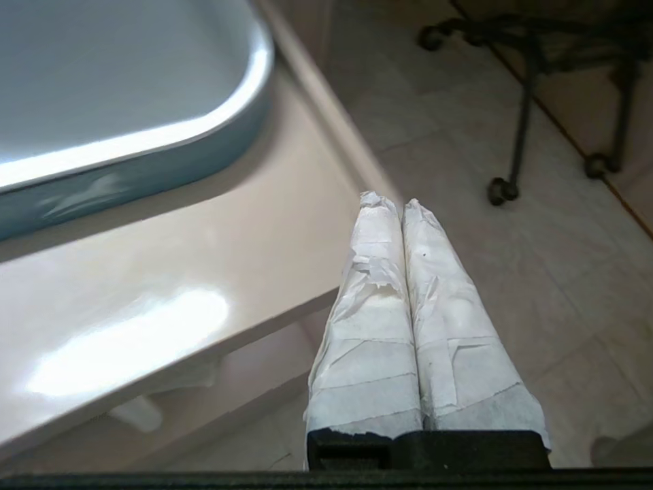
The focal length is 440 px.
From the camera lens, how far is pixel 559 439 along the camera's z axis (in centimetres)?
122.7

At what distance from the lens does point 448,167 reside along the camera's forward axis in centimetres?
156.2

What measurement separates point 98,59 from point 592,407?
4.893ft

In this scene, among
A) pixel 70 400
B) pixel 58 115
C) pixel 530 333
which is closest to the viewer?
pixel 70 400

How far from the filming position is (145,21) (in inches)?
16.77

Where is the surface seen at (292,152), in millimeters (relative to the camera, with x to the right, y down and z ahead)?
(-28, -81, 388)

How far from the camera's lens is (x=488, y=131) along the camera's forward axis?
166.4 cm

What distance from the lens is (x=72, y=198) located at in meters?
0.315

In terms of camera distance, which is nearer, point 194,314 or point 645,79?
point 194,314

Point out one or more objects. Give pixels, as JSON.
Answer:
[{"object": "grey-blue tray", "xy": [94, 136]}]

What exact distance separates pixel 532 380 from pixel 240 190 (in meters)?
1.244

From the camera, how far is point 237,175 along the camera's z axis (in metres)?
0.371

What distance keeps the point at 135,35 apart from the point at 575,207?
1.601m

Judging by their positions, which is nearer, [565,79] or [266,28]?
[266,28]

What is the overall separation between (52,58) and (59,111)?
0.061 meters

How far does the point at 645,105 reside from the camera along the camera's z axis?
1402 millimetres

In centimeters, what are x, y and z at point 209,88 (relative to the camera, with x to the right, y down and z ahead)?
(-10.1, -13.7, 39.6)

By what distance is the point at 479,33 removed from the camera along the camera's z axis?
1496 millimetres
